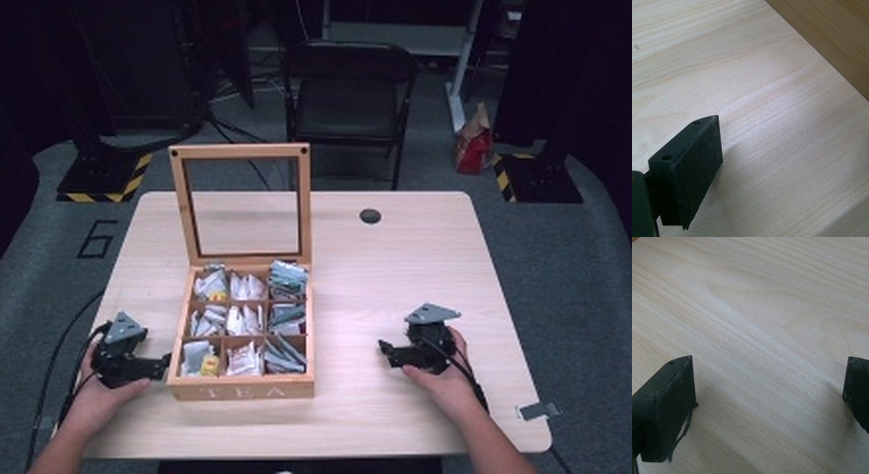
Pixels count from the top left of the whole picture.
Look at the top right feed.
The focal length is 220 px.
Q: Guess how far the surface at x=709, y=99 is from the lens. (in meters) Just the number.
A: 0.168
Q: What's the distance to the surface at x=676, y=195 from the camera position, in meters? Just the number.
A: 0.072
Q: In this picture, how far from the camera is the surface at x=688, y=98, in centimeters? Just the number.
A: 17.1
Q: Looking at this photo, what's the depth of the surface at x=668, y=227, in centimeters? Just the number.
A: 10.4
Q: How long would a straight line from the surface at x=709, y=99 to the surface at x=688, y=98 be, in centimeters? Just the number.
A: 1.6
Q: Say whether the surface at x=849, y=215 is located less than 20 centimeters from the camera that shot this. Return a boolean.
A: True
